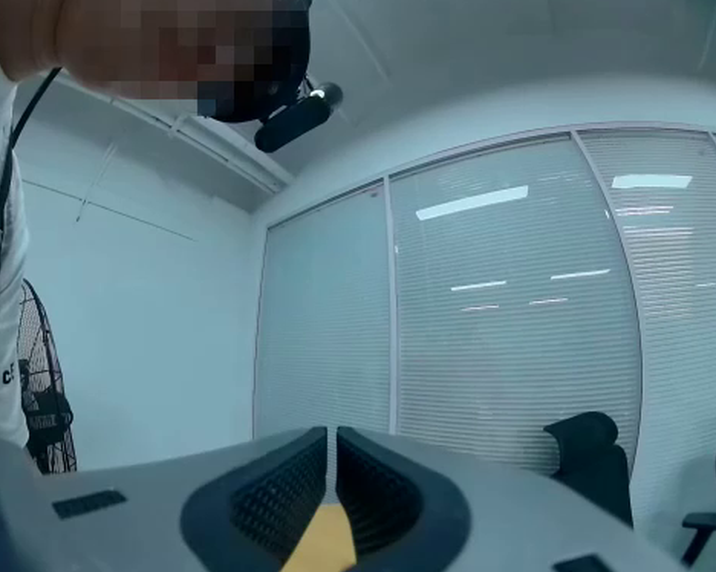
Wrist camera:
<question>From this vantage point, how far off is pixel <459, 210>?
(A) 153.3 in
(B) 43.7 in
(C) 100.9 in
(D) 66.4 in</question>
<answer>B</answer>
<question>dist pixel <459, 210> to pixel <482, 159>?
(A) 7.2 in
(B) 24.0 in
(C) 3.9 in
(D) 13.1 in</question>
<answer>D</answer>
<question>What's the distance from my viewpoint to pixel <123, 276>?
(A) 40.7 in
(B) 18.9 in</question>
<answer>A</answer>
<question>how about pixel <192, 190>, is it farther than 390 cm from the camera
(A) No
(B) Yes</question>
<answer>A</answer>
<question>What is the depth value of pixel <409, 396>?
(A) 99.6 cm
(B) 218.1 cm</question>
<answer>A</answer>
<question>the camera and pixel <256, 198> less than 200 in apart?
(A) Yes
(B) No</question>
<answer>A</answer>
